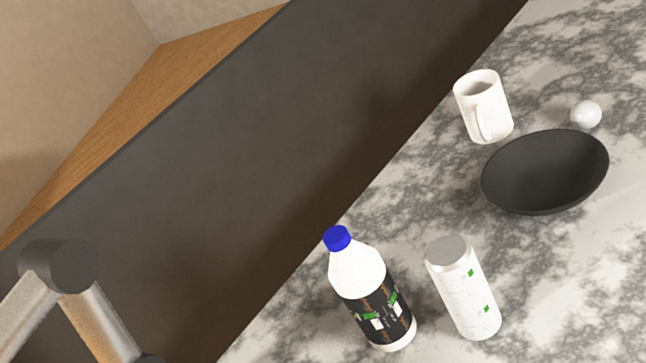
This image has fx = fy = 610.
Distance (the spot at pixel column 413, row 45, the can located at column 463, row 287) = 835 millimetres
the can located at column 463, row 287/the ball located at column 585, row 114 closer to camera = The can
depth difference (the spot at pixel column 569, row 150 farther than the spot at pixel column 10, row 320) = 243 millimetres
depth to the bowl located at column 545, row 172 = 866 millimetres
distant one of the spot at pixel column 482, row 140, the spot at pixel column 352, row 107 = The spot at pixel column 352, row 107
